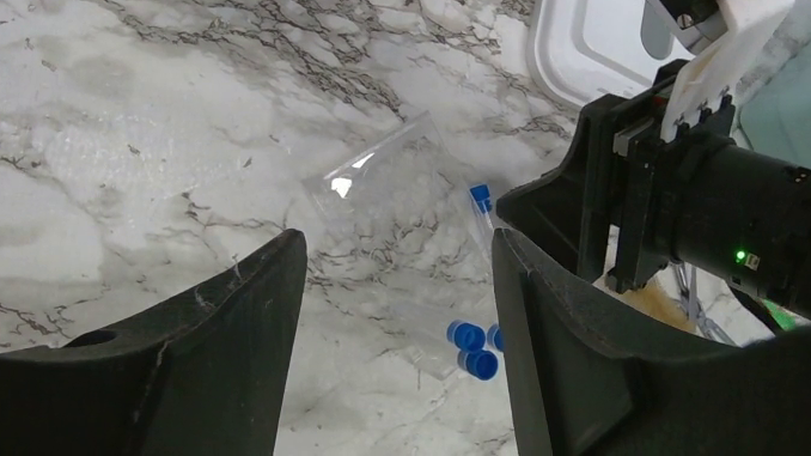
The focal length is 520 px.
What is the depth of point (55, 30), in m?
0.25
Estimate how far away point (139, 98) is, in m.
0.26
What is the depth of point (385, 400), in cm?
30.3
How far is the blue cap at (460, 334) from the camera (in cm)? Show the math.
Real span ≈ 1.7 cm
Edge pixels: (447, 331), (484, 342)
Span in the image = √((484 - 447)² + (342 - 331)²) = 39 px
Depth = focal length · real span / span in the image = 520 · 1.7 / 39 = 22.7 cm
